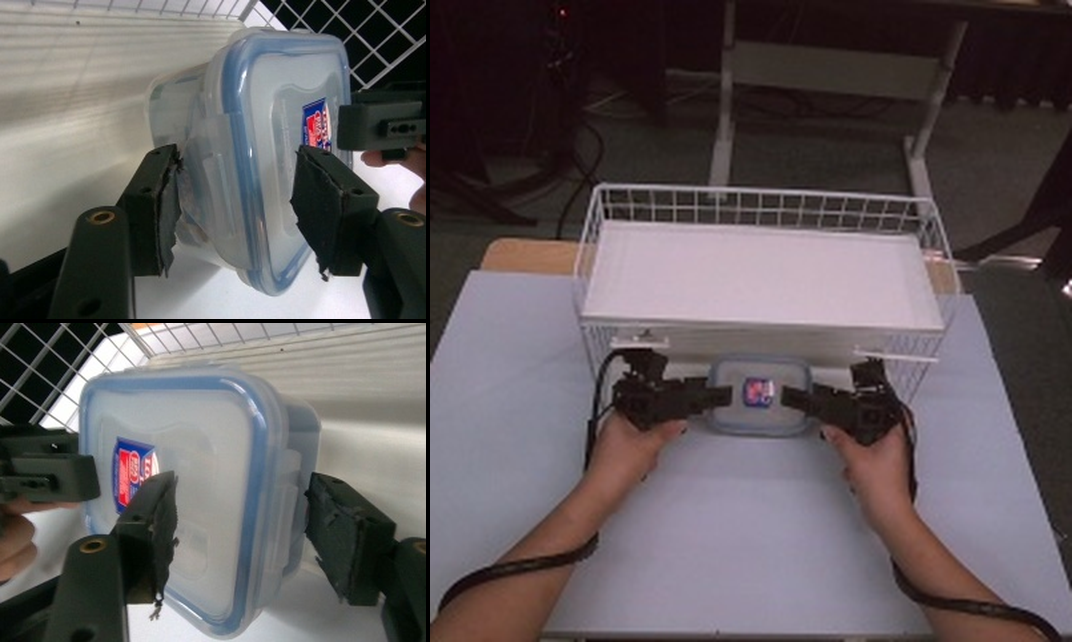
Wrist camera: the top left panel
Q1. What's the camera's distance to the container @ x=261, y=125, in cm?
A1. Roughly 9.1 centimetres from the viewpoint.

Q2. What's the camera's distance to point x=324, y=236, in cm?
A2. Roughly 8.1 centimetres from the viewpoint.

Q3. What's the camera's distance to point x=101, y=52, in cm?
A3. Roughly 17.5 centimetres from the viewpoint.

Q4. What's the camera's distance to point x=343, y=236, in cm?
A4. Roughly 7.3 centimetres from the viewpoint.

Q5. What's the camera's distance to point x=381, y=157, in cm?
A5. Roughly 20.7 centimetres from the viewpoint.

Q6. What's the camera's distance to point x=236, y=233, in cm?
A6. Roughly 9.1 centimetres from the viewpoint.

